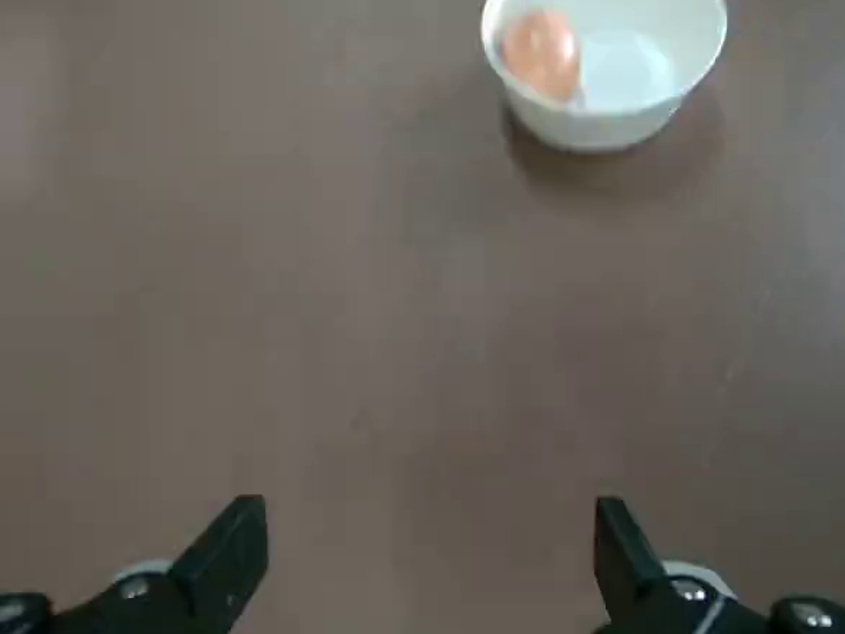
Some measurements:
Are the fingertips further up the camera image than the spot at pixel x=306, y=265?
No

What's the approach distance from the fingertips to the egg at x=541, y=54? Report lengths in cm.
16.8 cm

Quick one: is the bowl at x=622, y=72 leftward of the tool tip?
No

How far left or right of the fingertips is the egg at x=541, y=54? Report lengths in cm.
4.7 cm right

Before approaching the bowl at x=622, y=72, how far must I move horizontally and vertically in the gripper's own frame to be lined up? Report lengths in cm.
9.7 cm right and 17.4 cm up

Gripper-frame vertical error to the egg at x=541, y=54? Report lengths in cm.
17.6 cm up

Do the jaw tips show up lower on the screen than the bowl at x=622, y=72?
Yes

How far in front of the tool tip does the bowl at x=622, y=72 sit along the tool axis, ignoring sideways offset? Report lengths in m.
0.194 m

